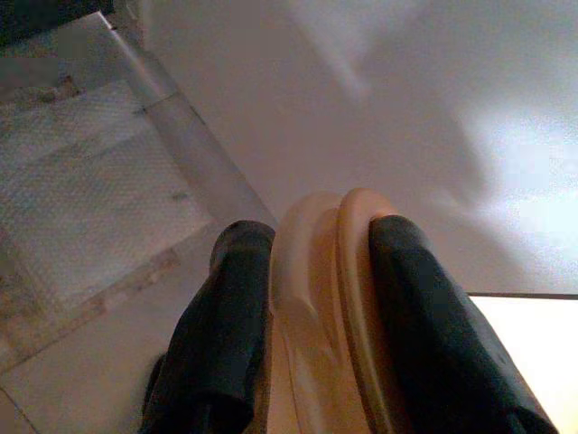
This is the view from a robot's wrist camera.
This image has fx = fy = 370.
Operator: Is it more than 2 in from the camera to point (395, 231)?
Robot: yep
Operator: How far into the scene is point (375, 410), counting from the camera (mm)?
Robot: Looks like 59 mm.
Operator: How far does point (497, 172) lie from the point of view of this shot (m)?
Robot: Looks like 0.272 m.
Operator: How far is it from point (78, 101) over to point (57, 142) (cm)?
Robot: About 8.1 cm, straight-line.
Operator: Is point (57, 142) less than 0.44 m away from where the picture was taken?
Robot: nope
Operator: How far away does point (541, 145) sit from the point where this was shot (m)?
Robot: Around 0.234 m.
